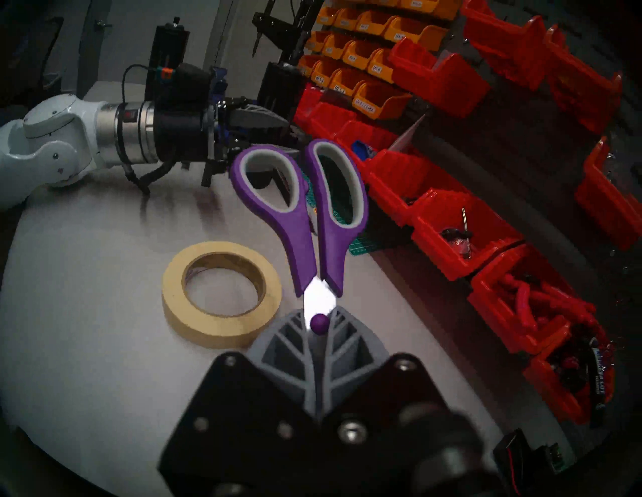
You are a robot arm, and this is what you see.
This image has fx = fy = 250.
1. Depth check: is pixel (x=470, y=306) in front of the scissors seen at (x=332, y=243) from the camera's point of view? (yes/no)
No.
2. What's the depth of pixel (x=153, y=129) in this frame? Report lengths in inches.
9.6 in.
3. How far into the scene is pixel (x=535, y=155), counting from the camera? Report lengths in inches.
12.8 in.
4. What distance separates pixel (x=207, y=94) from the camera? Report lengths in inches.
10.0 in.
